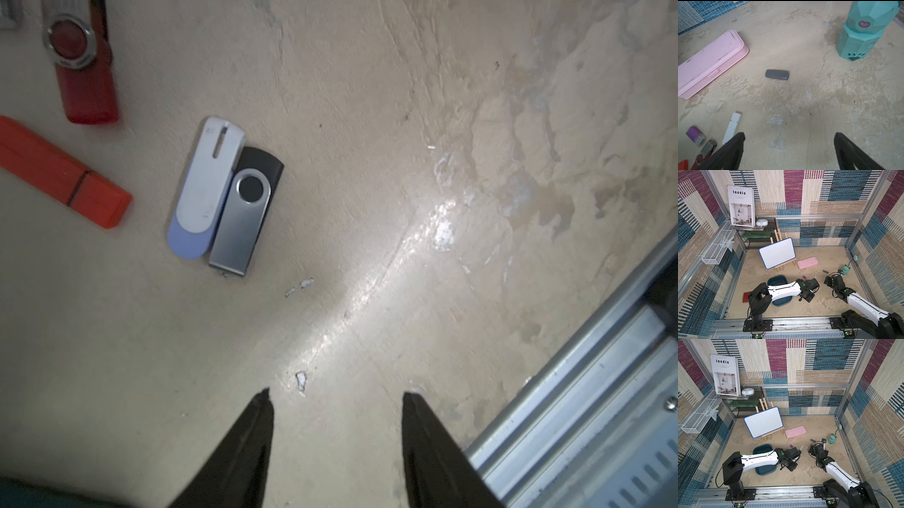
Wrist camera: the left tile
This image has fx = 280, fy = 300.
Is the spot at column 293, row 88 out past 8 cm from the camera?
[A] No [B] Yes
[B]
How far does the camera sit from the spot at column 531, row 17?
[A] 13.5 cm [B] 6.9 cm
[A]
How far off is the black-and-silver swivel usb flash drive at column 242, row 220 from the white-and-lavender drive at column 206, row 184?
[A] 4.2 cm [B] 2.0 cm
[B]
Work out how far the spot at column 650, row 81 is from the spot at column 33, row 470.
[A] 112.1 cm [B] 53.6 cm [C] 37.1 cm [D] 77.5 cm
[C]
